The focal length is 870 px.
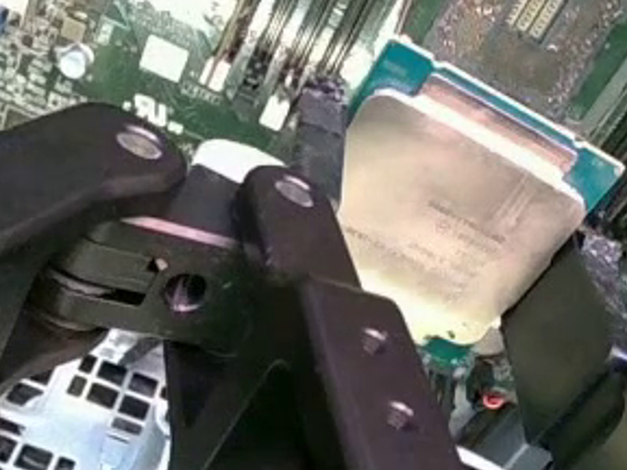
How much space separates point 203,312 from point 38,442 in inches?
9.25

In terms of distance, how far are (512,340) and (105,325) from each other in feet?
0.253

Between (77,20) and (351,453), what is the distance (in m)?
0.232

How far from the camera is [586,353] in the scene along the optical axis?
0.130m

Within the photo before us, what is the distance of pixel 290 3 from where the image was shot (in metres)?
0.261

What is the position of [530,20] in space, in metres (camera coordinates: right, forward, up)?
(0.065, 0.258, 0.064)

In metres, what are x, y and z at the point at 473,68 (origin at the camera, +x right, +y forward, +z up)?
(0.050, 0.267, 0.051)

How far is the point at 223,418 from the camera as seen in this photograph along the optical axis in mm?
96

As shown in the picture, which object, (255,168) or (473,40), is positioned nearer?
(255,168)

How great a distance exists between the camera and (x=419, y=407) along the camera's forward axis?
79 millimetres

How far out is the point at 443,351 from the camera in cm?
16.3

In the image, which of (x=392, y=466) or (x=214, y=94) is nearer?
(x=392, y=466)

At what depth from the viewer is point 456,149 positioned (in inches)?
5.41

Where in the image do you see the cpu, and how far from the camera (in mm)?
(451, 207), 144 mm

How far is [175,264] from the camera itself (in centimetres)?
10.2

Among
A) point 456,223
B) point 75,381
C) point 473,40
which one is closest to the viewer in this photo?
point 456,223

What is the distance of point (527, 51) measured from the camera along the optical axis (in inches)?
10.33
